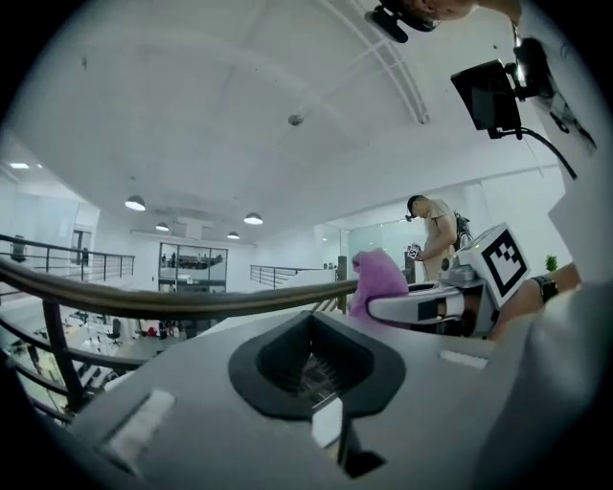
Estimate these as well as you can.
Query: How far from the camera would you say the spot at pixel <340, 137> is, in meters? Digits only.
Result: 2.477
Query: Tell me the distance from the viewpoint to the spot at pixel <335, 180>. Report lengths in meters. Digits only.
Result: 3.193
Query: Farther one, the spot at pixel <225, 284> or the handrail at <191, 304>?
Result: spot at pixel <225, 284>
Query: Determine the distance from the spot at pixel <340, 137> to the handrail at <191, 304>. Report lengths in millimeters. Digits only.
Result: 3253
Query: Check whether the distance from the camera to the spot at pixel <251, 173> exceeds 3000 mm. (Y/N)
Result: Y
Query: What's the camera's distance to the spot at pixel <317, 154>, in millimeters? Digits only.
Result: 3045
